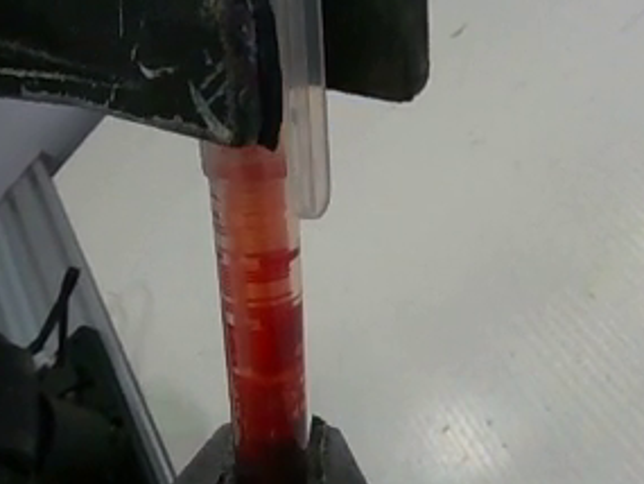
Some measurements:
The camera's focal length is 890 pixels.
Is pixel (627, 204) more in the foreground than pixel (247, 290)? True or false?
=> false
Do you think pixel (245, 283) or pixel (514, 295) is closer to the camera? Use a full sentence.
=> When pixel (245, 283) and pixel (514, 295) are compared by distance to the camera, the closer is pixel (245, 283).
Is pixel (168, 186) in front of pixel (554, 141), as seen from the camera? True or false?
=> false
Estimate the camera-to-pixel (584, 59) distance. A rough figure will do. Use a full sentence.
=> The distance from the camera to pixel (584, 59) is 49 centimeters.
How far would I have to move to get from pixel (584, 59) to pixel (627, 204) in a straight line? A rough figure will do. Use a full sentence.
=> From pixel (584, 59) to pixel (627, 204) it is 9 centimeters.
